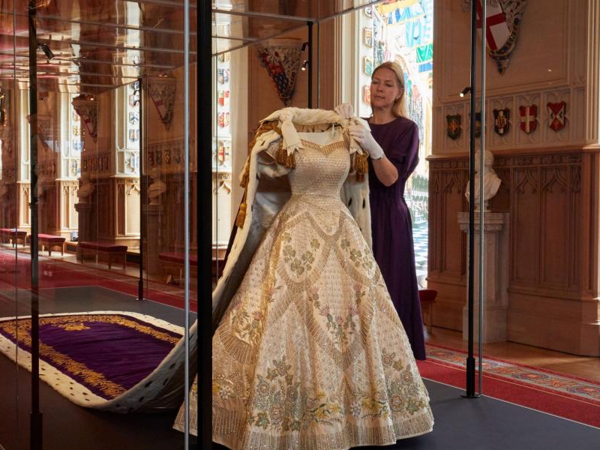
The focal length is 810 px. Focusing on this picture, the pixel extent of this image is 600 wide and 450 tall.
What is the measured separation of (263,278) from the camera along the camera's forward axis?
3.27 m

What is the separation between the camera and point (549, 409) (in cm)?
417

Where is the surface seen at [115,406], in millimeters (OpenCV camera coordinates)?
(-596, 586, 2625)

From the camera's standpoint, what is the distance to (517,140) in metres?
6.11

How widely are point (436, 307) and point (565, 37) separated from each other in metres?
2.37

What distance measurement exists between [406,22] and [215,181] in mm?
2113

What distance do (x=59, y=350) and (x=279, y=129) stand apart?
4.14ft

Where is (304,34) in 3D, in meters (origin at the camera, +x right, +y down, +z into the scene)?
(0.02, -0.88, 3.73)

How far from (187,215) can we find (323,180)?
1.26 m

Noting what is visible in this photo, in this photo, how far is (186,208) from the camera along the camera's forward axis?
230 cm

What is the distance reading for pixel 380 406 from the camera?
316cm

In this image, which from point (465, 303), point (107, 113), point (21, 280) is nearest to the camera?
point (107, 113)

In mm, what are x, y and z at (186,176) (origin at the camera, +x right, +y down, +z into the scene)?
(-323, -138, 2303)

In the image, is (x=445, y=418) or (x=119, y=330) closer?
(x=119, y=330)

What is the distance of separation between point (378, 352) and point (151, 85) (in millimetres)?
1469

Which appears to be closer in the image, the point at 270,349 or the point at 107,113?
the point at 107,113

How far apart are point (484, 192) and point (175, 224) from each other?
165 inches

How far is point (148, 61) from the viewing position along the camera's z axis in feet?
7.73

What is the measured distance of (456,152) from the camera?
19.5 feet

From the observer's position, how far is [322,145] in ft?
11.5

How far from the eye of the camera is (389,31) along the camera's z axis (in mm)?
3918

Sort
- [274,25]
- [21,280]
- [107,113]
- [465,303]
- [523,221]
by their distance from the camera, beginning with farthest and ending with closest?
[523,221]
[465,303]
[274,25]
[21,280]
[107,113]

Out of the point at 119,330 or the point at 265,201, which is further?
the point at 265,201
